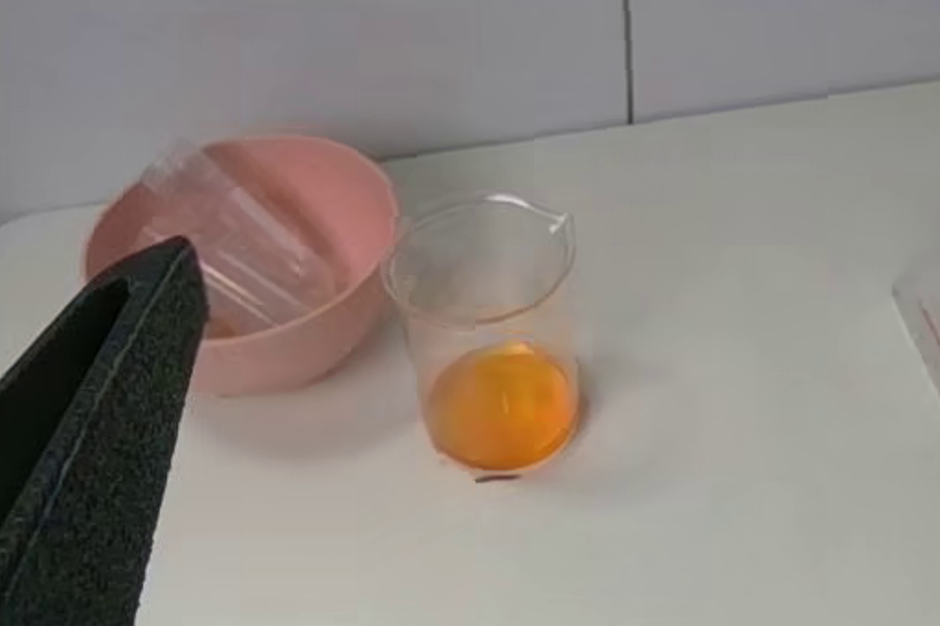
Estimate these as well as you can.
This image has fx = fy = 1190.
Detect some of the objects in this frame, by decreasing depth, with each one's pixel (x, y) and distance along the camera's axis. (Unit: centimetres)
1. pink bowl: [331, 190], 60.9 cm
2. glass beaker: [476, 285], 54.8 cm

